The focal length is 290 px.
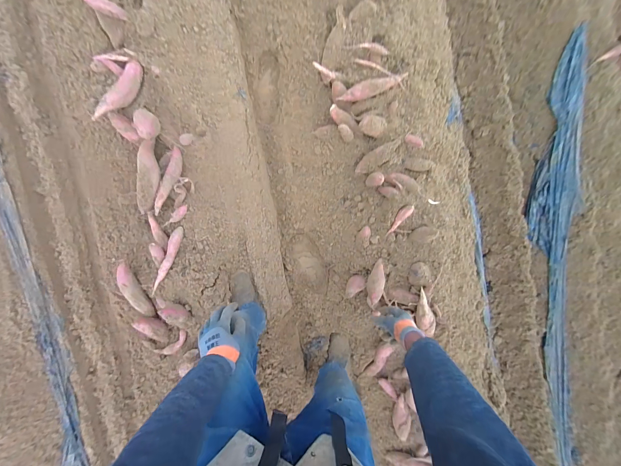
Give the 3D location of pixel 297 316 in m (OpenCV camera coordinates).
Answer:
(-0.064, 0.397, 1.397)

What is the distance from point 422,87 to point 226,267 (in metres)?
1.10

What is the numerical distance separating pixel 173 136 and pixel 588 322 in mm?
2119

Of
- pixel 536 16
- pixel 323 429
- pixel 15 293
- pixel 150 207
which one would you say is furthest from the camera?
pixel 536 16

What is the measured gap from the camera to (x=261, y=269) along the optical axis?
49.89 inches

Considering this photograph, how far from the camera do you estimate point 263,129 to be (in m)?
1.35

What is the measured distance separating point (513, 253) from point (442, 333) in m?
0.57

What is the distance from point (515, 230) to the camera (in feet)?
4.70

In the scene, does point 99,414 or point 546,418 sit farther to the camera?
point 546,418

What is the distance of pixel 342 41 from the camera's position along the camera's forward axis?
46.78 inches

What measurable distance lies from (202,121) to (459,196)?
1.14 m

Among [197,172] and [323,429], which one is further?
[197,172]

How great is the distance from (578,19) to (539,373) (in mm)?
1717

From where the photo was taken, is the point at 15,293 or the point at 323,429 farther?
the point at 15,293

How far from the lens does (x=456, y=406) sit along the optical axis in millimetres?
450

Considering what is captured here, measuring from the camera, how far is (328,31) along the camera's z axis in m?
1.24

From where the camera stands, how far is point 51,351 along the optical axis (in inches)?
49.43

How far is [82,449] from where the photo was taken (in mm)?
1282

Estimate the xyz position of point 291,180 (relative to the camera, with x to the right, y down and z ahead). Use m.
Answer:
(-0.085, -0.237, 1.329)

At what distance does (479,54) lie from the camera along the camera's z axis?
143.1 centimetres

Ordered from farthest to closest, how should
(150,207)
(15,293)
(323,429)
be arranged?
(15,293) > (150,207) > (323,429)

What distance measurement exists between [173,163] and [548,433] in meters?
2.16

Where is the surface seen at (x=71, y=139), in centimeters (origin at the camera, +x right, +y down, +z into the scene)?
(-103.1, -40.1, 126.4)
